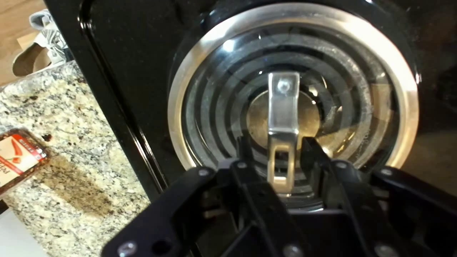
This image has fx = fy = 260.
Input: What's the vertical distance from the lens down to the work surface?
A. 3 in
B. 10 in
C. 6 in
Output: B
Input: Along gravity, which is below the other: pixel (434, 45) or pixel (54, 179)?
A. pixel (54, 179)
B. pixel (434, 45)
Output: A
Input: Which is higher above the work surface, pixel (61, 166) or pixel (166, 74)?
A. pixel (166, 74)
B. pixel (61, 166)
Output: A
